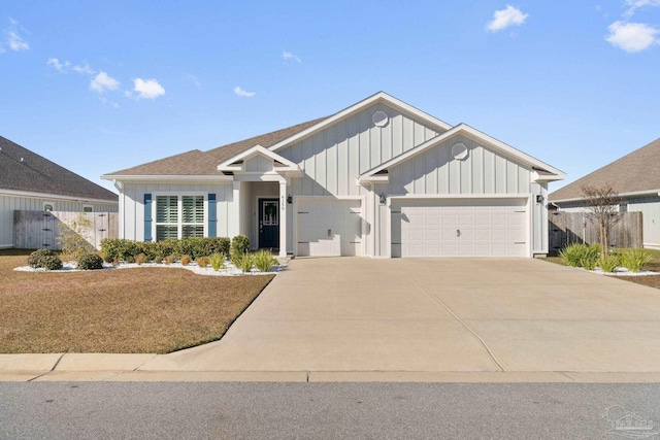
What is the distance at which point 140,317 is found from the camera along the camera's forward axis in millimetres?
7328

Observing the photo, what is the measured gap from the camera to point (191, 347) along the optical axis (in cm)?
591

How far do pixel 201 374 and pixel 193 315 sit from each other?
260 cm

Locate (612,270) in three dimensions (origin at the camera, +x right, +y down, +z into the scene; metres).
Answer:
(8.11, 1.45, 12.70)

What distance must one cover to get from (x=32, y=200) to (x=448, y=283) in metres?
21.5

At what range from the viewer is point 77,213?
21547mm

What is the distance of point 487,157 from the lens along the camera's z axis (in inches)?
656

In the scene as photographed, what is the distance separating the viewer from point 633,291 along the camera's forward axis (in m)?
9.87

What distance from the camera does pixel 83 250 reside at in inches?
569

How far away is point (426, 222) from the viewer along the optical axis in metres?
16.8

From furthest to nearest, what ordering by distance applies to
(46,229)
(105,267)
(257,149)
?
(46,229)
(257,149)
(105,267)

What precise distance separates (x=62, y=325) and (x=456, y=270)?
10101 mm

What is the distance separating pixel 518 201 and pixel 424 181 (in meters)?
3.68

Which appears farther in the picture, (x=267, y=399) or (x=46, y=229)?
(x=46, y=229)

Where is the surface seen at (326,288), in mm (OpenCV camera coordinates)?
(-85, 1597, 10367)

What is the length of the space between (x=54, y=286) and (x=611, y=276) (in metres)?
14.1

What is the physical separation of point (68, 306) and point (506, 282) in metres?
9.64

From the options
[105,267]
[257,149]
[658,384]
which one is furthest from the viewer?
[257,149]

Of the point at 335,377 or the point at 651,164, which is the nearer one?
the point at 335,377

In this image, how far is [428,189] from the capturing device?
16.6m

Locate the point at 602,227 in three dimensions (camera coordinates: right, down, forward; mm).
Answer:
(8732, 231, 14141)

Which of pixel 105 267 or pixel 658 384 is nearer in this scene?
pixel 658 384

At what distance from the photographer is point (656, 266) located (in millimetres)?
14000
